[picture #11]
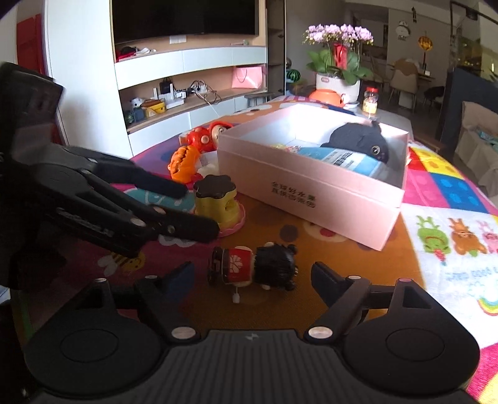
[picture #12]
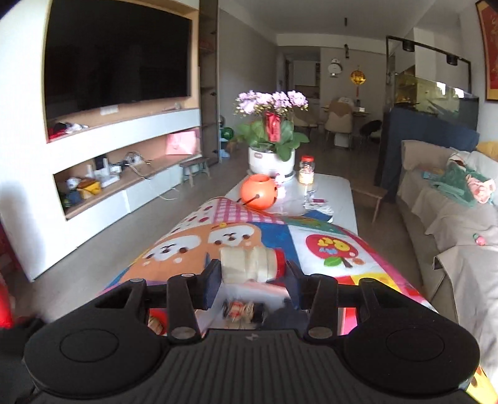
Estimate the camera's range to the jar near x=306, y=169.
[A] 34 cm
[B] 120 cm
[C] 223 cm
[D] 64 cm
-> B
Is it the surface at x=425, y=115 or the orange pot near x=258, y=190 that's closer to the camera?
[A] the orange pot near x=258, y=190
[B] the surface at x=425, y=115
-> A
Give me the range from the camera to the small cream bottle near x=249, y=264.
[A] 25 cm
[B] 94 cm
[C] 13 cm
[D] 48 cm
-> C
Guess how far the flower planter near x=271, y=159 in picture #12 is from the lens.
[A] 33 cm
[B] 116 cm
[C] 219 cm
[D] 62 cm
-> B
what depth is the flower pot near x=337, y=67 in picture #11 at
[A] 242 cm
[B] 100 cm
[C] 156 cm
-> B
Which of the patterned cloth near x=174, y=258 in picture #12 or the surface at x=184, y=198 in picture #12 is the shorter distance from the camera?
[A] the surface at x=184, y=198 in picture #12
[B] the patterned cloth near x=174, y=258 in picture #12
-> B
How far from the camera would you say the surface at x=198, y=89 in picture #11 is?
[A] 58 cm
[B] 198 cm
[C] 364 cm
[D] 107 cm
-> B
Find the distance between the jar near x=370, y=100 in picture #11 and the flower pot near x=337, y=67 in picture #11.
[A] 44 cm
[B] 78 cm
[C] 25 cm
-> C
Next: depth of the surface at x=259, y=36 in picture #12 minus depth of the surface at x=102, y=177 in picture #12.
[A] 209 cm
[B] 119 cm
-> A
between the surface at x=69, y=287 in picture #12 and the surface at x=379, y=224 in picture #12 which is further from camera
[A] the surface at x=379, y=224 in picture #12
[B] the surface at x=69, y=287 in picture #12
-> A
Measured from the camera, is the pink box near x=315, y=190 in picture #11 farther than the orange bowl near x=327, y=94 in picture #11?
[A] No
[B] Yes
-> A
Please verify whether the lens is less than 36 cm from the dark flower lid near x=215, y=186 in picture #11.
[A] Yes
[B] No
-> A
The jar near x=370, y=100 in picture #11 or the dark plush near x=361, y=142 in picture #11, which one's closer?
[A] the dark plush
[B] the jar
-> A
